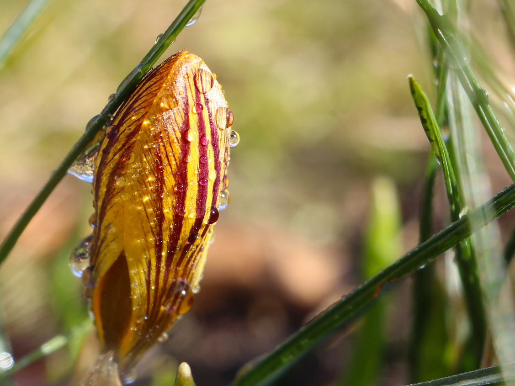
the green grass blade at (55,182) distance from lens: 9 centimeters
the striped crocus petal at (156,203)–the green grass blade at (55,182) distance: 1 centimeter
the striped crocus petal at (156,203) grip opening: 1 centimeter
